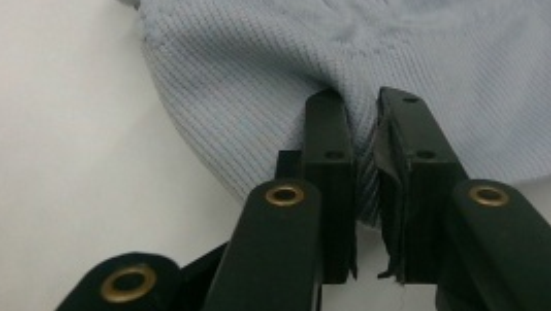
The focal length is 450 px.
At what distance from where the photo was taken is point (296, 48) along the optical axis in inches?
4.40

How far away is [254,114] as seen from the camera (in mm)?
115

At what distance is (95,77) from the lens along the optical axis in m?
0.171

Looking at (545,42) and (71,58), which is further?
(71,58)

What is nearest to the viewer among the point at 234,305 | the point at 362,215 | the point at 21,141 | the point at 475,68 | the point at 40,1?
the point at 234,305

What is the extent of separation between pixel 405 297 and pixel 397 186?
1.83 inches

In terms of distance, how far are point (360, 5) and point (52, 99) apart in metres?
0.114

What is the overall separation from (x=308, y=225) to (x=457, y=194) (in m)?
0.026

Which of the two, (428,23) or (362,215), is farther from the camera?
(428,23)

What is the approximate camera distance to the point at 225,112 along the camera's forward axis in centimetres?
11.5

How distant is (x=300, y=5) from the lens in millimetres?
149

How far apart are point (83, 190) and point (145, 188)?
0.79 inches

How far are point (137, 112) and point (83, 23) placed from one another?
0.052 meters

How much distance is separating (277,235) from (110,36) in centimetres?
14.1

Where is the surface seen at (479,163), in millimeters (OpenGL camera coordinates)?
(56, -2, -118)

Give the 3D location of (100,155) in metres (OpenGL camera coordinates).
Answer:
(-0.057, 0.000, -0.155)

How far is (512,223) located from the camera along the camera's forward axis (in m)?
0.065

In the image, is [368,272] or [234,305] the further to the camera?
[368,272]

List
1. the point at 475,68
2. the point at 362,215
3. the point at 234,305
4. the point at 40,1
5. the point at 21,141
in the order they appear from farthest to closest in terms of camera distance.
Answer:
1. the point at 40,1
2. the point at 21,141
3. the point at 475,68
4. the point at 362,215
5. the point at 234,305

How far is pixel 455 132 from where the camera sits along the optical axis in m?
0.123

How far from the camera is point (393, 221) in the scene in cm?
9.1

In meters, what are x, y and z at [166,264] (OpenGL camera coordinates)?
(-0.016, -0.016, -0.068)

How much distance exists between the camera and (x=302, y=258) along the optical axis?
6.3cm
